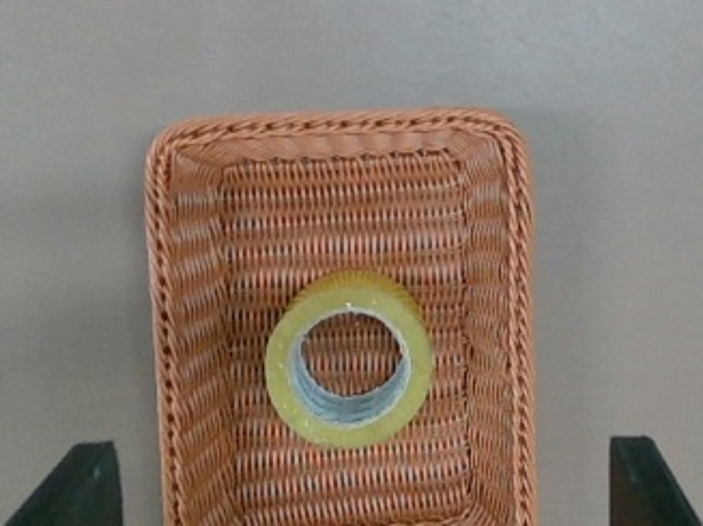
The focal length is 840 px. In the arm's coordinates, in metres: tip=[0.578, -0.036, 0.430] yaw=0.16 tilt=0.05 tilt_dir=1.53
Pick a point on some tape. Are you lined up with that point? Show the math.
Tape: pixel (325, 417)
Going straight down, the gripper lands at: (394, 195)
Gap right in the picture ≈ -0.048 m
Gap up in the picture ≈ -0.146 m
Picture right, in the arm's axes = (cos(yaw), sin(yaw)) = (cos(0.16), sin(0.16)) = (0.987, 0.159)
Picture up, in the arm's axes = (-sin(yaw), cos(yaw)) = (-0.159, 0.987)
Move = gap right × picture right + gap up × picture up = -0.048 × (0.987, 0.159) + (-0.146) × (-0.159, 0.987) = (-0.024, -0.152) m
Target = tip + move = (0.578, -0.036) + (-0.024, -0.152) = (0.554, -0.188) m
Length of the move = √((-0.024)² + (-0.152)²) = 0.154 m
Lined up (within 0.02 m)? 0.154 ≥ 0.02, so no
